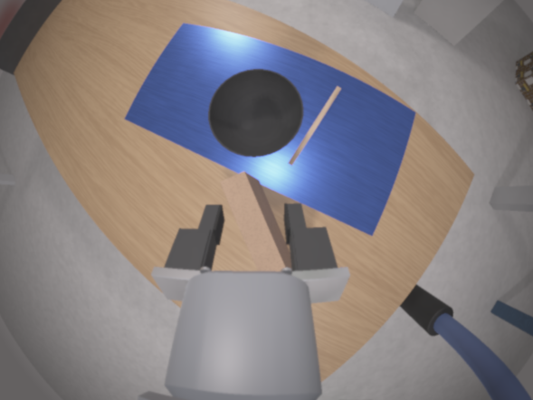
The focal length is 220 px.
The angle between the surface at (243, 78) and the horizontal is 72°.
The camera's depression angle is 86°.
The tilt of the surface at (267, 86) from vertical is 36°.
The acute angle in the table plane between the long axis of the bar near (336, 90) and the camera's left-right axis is 57°.
